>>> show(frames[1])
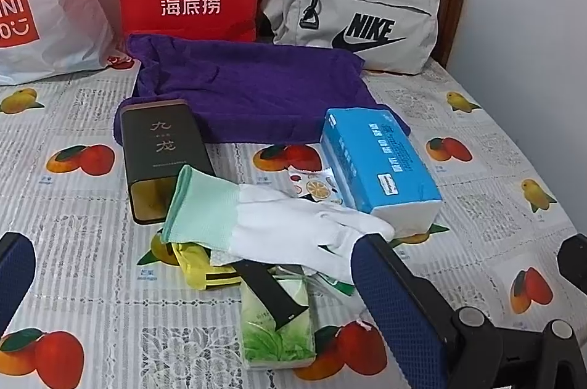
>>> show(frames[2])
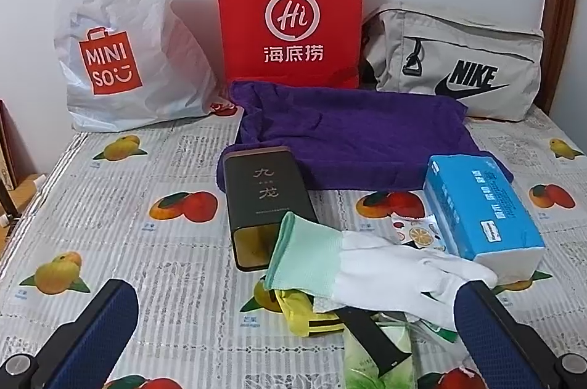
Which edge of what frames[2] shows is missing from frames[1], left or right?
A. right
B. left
B

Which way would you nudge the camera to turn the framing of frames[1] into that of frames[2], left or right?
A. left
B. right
A

